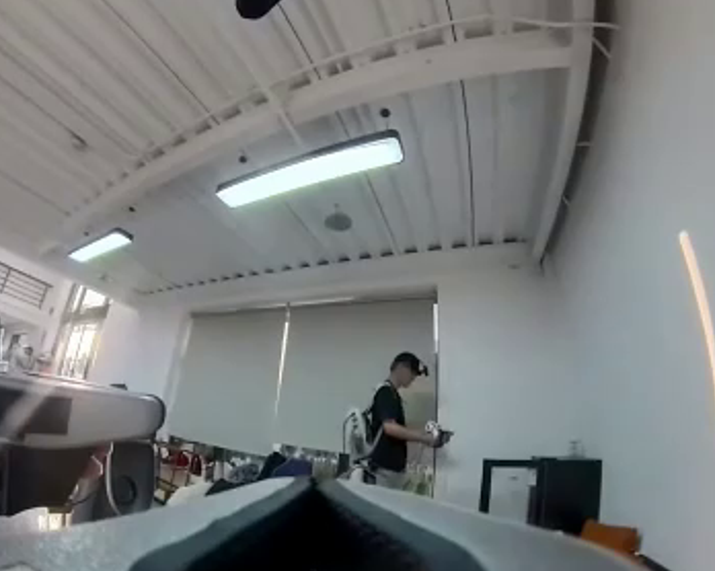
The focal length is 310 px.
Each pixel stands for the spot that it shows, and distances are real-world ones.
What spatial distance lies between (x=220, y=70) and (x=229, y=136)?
401 mm

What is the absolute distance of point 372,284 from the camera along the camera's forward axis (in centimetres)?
341.8

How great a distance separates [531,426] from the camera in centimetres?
237.1

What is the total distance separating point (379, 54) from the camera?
154.4 cm

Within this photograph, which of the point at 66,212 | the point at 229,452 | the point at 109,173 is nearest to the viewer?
the point at 109,173

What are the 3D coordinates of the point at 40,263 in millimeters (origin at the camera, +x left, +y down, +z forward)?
(4443, -463, 3055)

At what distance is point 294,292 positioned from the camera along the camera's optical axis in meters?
3.706

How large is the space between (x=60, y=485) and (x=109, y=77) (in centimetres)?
237.4

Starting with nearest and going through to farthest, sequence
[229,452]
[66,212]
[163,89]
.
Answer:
[163,89], [66,212], [229,452]

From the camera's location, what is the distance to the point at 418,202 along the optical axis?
104.62 inches

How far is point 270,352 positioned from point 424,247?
2244 mm

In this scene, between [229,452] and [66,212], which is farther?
[229,452]

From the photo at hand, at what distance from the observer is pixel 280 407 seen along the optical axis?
3.385 meters

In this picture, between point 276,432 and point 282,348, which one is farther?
point 282,348

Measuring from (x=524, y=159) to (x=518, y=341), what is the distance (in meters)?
1.565

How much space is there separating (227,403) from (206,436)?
0.565 metres

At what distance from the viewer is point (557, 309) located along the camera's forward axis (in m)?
2.724

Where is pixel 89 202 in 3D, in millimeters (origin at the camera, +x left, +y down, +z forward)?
(2672, -943, 2433)

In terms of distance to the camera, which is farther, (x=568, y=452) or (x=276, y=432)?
(x=276, y=432)

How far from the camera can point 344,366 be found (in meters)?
3.385

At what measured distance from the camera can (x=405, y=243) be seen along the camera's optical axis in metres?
3.237

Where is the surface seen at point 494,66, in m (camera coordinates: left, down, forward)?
(-0.691, -1.076, 1.353)

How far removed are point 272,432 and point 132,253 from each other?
9.689 feet
